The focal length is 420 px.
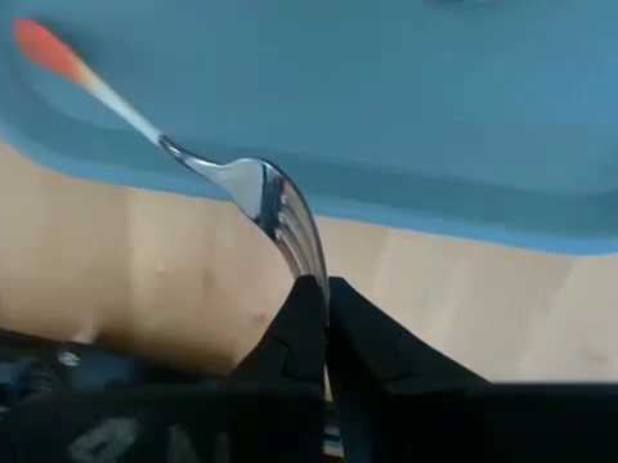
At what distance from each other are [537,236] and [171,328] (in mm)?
211

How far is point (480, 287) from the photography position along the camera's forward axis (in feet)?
0.758

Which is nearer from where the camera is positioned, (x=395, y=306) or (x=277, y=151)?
(x=277, y=151)

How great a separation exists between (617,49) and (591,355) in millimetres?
164

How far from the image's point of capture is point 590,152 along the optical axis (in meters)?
0.196

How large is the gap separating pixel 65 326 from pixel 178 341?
7.8 centimetres

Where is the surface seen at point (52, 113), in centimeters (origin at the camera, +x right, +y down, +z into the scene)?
(-13.0, -5.9, 19.9)

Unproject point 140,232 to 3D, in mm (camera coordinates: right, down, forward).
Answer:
(-95, 0, 228)

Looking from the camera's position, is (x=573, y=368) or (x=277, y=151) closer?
(x=277, y=151)

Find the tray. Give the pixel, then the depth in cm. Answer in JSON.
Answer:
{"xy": [484, 116], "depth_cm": 19.1}

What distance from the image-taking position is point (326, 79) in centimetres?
18.7

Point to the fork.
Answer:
(251, 187)

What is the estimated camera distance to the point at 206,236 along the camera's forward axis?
0.227 metres

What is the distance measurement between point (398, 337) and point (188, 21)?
6.58 inches

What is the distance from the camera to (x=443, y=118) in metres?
0.193

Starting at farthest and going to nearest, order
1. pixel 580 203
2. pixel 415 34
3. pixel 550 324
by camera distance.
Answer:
pixel 550 324 > pixel 580 203 > pixel 415 34

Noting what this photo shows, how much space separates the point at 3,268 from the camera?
24.6 centimetres

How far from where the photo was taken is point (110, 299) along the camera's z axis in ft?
0.823

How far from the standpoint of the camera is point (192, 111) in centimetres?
19.7
